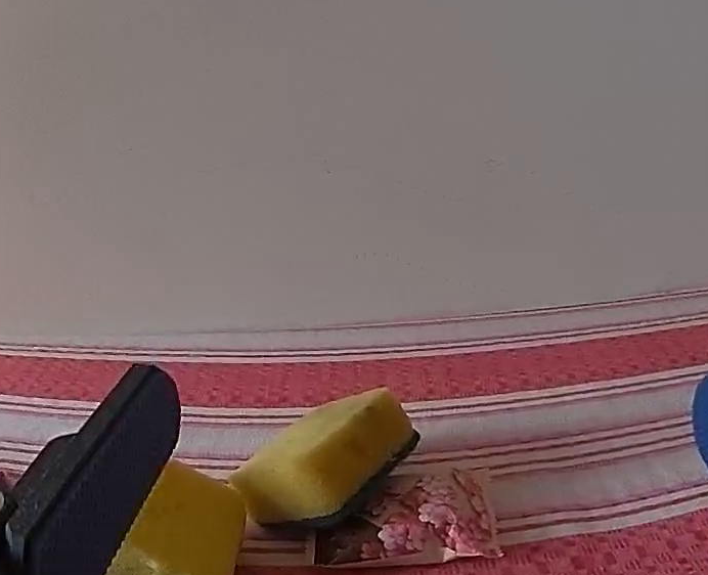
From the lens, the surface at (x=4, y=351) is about 0.397 metres away.
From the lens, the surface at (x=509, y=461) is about 0.285 metres away.
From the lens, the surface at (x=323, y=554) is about 0.227 metres away.
